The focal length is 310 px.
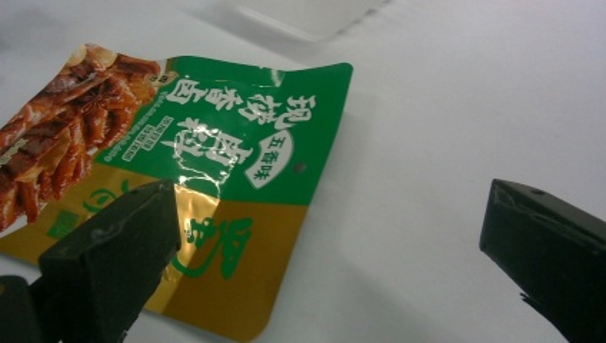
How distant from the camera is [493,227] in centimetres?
8.1

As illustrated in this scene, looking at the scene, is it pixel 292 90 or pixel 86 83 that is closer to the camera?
pixel 292 90

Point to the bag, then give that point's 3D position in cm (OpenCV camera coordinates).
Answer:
(216, 163), at (-4.8, -0.5, 17.6)

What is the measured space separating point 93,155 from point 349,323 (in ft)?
0.553

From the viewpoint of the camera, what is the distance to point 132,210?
0.069 m

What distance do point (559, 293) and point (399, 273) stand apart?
8.1 cm

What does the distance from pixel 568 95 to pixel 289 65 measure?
0.652 ft

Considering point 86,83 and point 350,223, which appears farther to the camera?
point 86,83

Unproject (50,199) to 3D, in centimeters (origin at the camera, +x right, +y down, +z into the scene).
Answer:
(-13.8, 1.5, 16.9)

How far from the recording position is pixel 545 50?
0.796ft

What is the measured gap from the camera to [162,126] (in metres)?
0.190

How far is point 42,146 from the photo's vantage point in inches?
7.43

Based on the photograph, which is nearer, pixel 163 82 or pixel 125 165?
pixel 125 165

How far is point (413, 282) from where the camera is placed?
141mm

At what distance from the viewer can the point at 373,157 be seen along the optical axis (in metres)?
0.186

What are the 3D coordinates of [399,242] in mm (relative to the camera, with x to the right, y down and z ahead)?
(48, 35, 153)

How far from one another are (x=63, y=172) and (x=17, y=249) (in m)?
0.045

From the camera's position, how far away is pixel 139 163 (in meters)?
0.174
